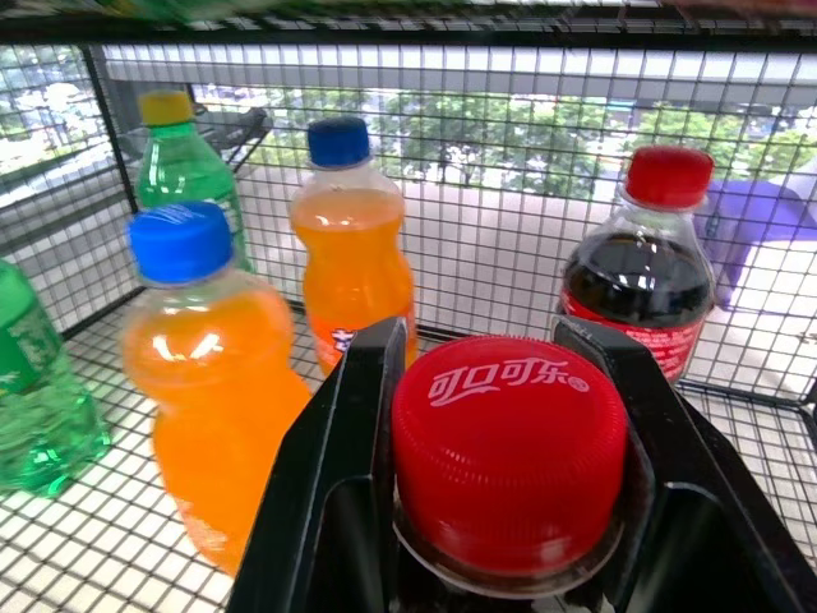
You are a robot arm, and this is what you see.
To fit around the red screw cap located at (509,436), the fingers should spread 0.03m.
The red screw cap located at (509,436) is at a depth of 0.06m.
